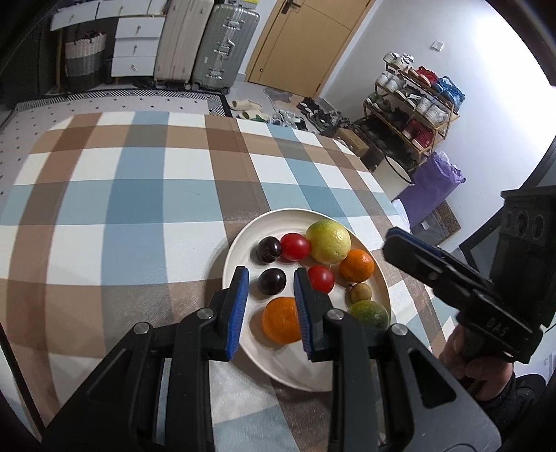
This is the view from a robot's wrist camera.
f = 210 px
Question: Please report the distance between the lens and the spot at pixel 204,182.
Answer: 25.1 cm.

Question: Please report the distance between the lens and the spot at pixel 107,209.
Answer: 17.4 cm.

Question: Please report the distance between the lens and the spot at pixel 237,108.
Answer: 132.5 cm.

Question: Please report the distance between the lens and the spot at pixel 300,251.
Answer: 21.0 cm.

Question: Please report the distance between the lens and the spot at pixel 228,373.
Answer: 13.6 cm.

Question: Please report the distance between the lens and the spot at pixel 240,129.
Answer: 36.0 cm.

